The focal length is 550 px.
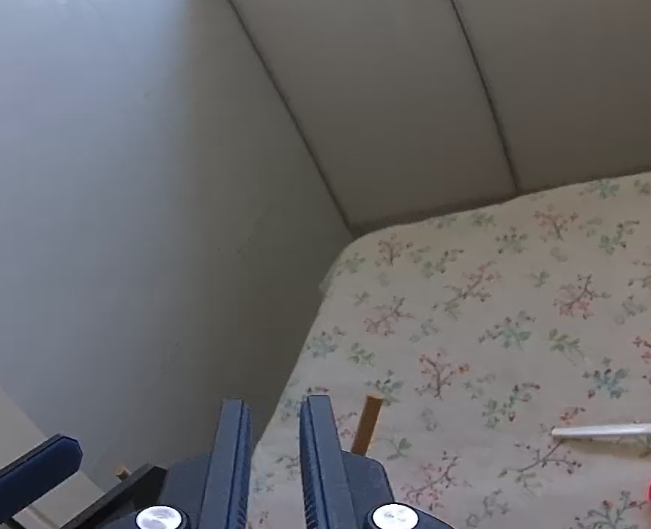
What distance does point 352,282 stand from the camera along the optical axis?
61.2 cm

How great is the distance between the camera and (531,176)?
3.203 ft

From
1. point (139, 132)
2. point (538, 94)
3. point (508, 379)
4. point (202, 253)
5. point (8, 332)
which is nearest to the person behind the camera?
point (508, 379)

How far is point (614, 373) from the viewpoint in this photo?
37.2 cm

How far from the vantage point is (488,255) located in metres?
0.545

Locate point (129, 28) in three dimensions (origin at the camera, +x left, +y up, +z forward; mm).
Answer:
(276, 343, 702)

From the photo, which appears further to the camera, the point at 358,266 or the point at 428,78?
the point at 428,78

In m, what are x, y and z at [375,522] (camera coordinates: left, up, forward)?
(-0.007, -0.033, 0.064)

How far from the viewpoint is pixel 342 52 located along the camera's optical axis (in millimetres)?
939

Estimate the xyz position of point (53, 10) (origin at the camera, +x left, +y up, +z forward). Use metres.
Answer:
(0.342, 0.330, 0.586)

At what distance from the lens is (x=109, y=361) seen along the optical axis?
60.3cm

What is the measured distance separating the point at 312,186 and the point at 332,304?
527mm

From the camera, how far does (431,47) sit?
88.4 cm

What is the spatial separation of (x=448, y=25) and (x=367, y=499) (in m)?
0.916

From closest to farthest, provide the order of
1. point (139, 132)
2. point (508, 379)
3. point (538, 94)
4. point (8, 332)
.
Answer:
1. point (508, 379)
2. point (8, 332)
3. point (139, 132)
4. point (538, 94)

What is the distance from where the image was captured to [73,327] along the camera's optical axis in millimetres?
567

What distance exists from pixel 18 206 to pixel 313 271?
0.601 m

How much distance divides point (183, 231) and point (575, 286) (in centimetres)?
51.9

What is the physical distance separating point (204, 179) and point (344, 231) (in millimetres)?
434

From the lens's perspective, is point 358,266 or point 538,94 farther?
point 538,94

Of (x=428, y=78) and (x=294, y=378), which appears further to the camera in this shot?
(x=428, y=78)

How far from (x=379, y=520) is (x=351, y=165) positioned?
1055 millimetres

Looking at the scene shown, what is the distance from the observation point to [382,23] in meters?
0.883
